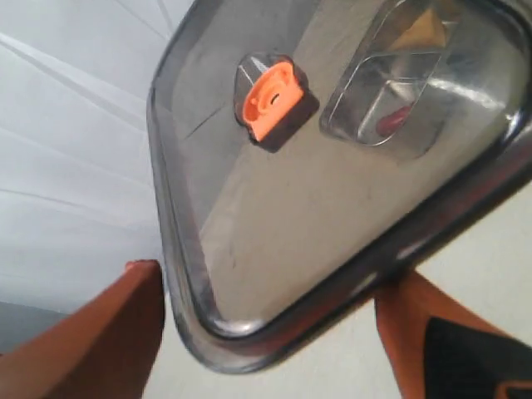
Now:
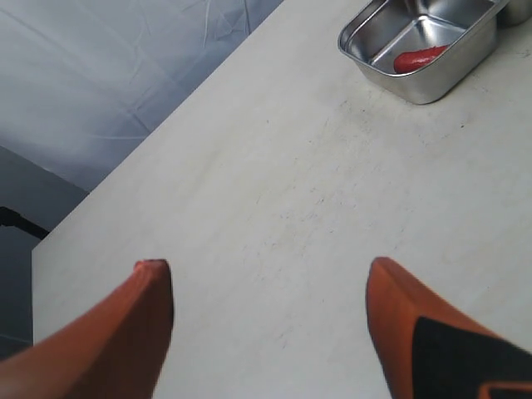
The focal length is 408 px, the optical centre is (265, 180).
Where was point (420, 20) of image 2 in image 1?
[387, 84]
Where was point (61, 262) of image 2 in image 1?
out of view
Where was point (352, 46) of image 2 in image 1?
[335, 129]
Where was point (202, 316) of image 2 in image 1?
out of view
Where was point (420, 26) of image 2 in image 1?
[389, 88]
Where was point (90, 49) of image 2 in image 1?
[116, 201]
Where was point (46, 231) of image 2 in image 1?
hidden
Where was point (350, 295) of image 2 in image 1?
hidden
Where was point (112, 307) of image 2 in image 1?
on the gripper
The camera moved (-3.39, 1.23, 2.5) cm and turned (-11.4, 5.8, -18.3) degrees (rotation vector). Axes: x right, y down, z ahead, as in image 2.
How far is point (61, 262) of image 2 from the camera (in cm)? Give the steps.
Same point in image 1: out of view, so can't triangulate
Estimated depth: about 73.9 cm
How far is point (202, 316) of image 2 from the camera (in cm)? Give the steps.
Same point in image 1: out of view, so can't triangulate
Estimated depth: about 48.6 cm
